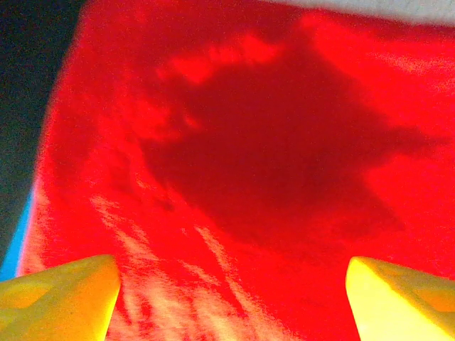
1. Looking down the gripper's axis, how far ahead of the tips is the red shirt at pixel (x=249, y=142)? (Unit: cm) Round it. Write numbers in words.
Seven centimetres
2. How far is the red shirt at pixel (x=249, y=142) displaced vertically from the end effector's aim, in the end effector frame? (Unit: cm) Round it. Write numbers in words.
Two centimetres up
3. Sideways distance, fingertips to the red shirt at pixel (x=249, y=142)? (Unit: cm) Round it. Write numbers in words.
One centimetre to the right
